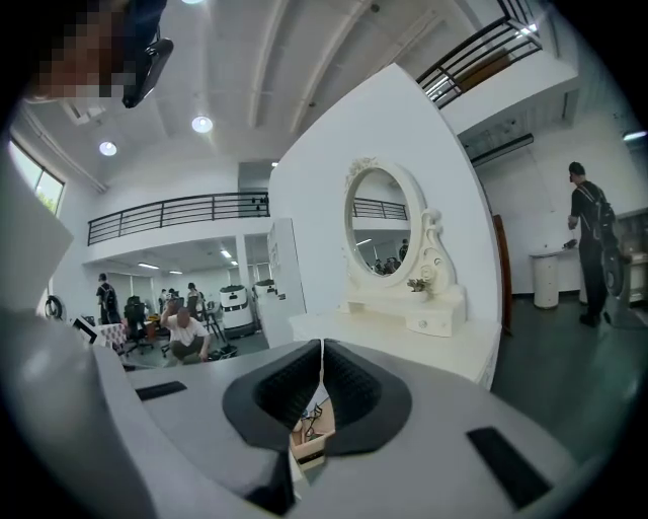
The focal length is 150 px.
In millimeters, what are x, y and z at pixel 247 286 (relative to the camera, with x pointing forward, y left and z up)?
(3293, 1777, -571)

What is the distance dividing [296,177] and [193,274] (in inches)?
156.26

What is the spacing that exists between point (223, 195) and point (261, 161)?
168.8 cm

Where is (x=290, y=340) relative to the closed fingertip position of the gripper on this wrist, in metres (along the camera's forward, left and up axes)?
(1.812, 0.456, -1.017)

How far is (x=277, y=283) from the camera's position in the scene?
237.3 centimetres

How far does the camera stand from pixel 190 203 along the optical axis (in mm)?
2959

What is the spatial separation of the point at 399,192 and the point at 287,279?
5.602 ft

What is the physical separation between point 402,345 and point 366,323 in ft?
0.837

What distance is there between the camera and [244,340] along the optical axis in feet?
7.813

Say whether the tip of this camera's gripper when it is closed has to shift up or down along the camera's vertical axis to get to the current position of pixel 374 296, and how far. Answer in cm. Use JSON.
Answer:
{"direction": "down", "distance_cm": 13.1}

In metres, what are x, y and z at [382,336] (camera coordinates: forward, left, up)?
(0.511, -0.216, -0.275)

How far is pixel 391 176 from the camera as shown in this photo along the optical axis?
60.6cm

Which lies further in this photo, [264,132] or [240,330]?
[264,132]

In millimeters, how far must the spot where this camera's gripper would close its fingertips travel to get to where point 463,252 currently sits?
575

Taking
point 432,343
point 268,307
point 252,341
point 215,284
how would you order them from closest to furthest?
point 432,343, point 268,307, point 252,341, point 215,284

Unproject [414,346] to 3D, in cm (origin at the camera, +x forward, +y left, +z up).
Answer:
(38.5, -27.4, -25.5)

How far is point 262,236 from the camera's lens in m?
3.678

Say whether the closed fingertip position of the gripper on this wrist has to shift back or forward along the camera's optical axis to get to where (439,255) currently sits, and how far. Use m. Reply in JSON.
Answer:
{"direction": "forward", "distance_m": 0.352}

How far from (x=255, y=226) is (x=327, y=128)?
304.1cm

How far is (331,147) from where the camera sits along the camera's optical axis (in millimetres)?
989

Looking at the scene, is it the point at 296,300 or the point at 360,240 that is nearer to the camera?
the point at 360,240

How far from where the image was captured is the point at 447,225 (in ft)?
1.473

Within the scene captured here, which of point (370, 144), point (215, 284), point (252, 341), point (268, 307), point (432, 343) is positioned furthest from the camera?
point (215, 284)

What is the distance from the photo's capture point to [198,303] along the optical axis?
281.5 cm

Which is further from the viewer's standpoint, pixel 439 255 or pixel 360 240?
pixel 360 240

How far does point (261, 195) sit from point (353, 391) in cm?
452.4

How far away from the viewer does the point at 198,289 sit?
137.54 inches
